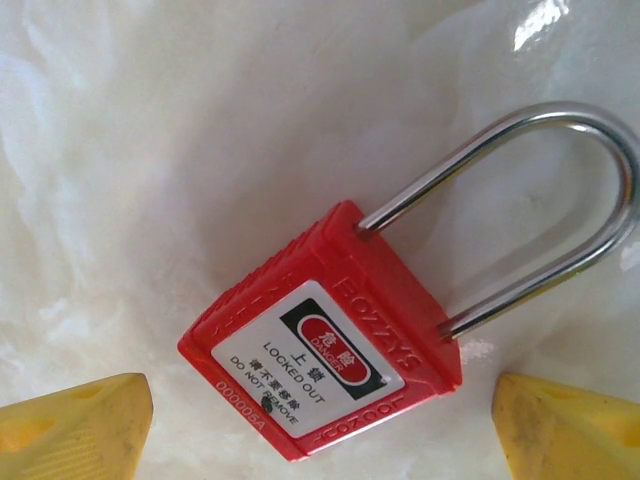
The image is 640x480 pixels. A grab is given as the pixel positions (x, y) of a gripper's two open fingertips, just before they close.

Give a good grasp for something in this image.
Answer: [[255, 158], [386, 446]]

